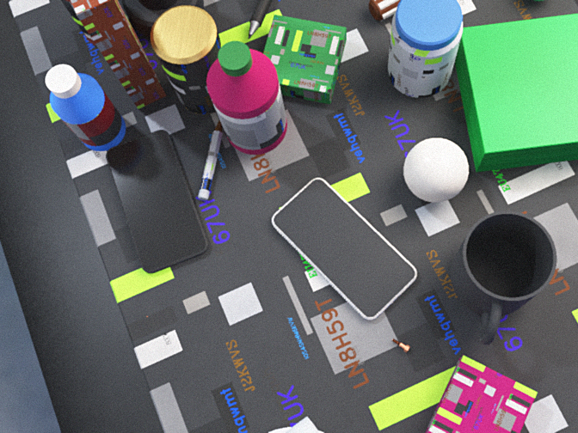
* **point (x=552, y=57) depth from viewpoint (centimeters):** 74.1
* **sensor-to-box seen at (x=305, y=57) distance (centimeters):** 79.6
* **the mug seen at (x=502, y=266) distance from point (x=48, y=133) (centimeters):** 113.2
